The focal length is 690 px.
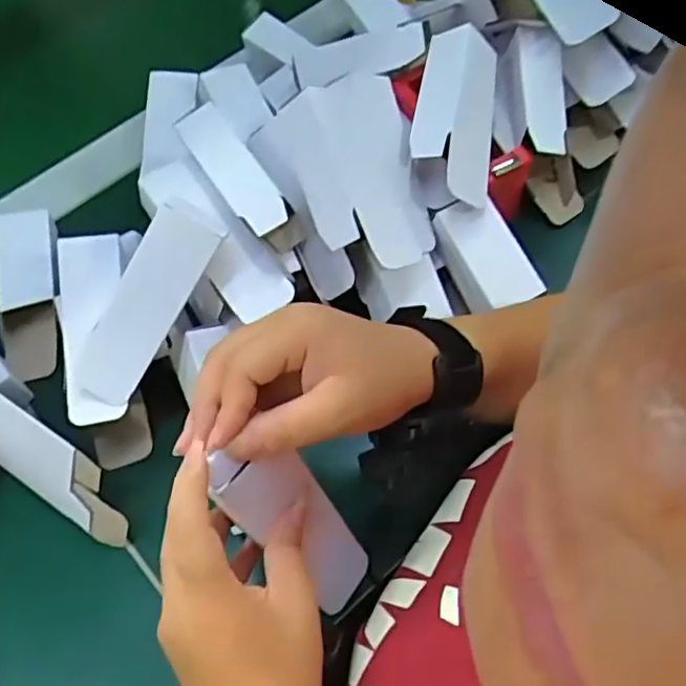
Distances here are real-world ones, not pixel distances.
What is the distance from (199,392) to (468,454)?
160mm

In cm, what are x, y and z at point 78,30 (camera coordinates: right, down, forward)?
(-39.6, -46.6, 102.9)

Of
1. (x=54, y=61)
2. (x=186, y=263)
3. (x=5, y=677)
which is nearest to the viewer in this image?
(x=186, y=263)

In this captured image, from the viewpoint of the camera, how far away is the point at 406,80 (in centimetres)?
51.7

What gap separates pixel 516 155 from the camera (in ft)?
1.637

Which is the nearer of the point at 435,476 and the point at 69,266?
the point at 435,476

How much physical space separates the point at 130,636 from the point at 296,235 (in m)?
0.320

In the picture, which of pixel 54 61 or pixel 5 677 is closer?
pixel 5 677

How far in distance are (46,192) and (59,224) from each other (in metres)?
0.028

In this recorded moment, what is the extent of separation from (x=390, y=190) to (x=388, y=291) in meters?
0.119

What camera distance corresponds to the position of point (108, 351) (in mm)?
453

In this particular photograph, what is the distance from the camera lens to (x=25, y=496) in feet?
1.603

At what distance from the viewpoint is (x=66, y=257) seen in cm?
48.7

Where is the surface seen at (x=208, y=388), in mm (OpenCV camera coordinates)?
(-62, 21, 318)

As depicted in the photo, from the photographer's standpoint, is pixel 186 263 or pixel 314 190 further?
pixel 314 190

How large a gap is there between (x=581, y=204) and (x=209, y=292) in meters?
0.304

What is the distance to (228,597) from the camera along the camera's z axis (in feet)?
0.952

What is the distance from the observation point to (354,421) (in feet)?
1.036

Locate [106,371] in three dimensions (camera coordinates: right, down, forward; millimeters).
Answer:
(-155, 19, 453)

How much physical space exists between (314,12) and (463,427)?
44.3 centimetres

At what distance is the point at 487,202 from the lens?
19.02 inches

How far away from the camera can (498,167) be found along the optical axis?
49.4 centimetres

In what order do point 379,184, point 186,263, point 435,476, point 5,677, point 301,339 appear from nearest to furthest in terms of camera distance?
point 301,339 < point 435,476 < point 186,263 < point 5,677 < point 379,184
